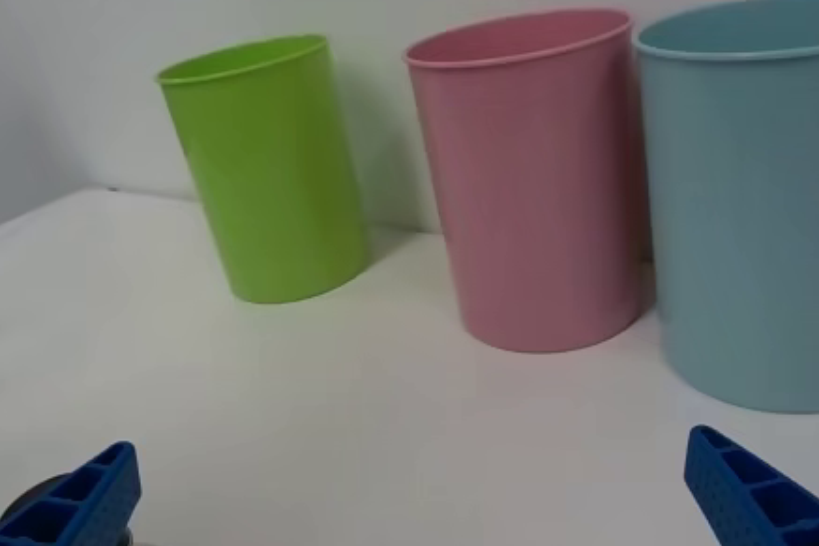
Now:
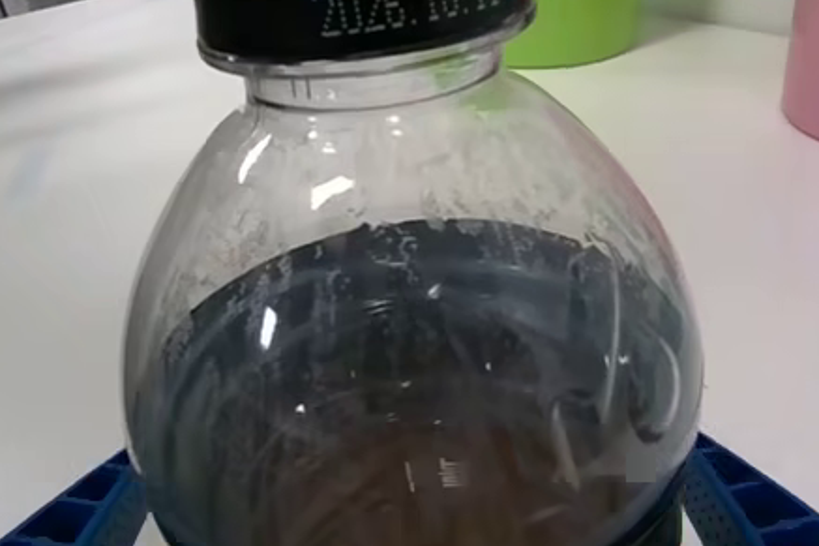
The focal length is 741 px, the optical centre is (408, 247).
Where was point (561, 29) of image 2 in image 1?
[304, 271]
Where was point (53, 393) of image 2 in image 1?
out of view
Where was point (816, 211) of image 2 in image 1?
[468, 405]
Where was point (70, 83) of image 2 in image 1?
out of view
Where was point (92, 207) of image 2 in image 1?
out of view
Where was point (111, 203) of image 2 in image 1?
out of view
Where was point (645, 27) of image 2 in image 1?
[377, 243]
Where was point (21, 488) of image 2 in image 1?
out of view
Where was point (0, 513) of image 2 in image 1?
out of view
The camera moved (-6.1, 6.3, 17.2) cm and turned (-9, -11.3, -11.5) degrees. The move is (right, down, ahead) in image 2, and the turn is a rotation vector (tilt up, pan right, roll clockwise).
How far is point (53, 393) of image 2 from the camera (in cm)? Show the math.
Same point in image 1: out of view, so can't triangulate
Estimated depth ≈ 28.2 cm
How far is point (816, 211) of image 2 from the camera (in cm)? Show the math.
Same point in image 1: (468, 405)
Lens distortion: small
Corrected for the turn = (468, 405) rotated by (9, 11.3, 11.5) degrees = (594, 313)
Shift in x = 594 − 816 = -222 px
Pixels from centre = 594 − 408 = 186 px
Depth = (focal length × move right − pixels from centre × move ahead) ÷ shift = (741 × (-6.1) − 186 × 17.2) ÷ (-222) = (-4520.1 − 3199.2) ÷ (-222) = -7719.3 ÷ (-222) = 34.8 cm
